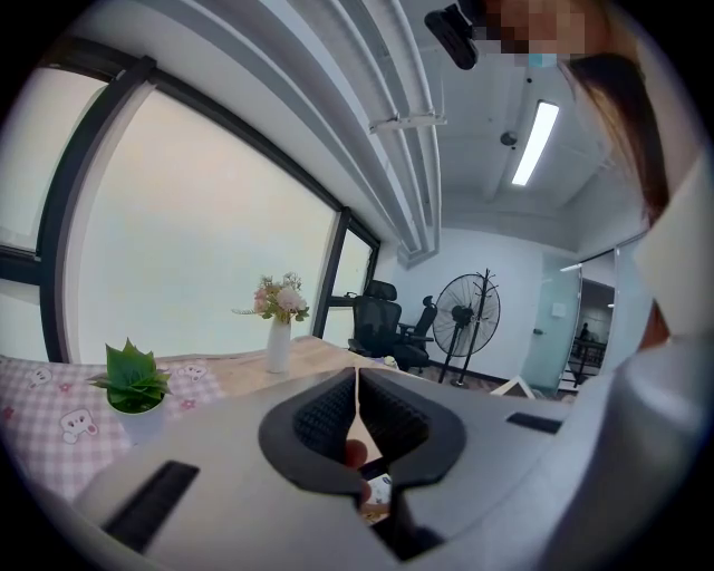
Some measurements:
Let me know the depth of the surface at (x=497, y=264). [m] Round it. 2.42
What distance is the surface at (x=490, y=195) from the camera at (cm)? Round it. 245
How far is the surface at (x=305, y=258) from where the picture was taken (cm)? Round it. 132
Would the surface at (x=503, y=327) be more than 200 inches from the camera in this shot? no
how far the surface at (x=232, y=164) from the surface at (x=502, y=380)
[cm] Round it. 416
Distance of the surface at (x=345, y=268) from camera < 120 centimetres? no
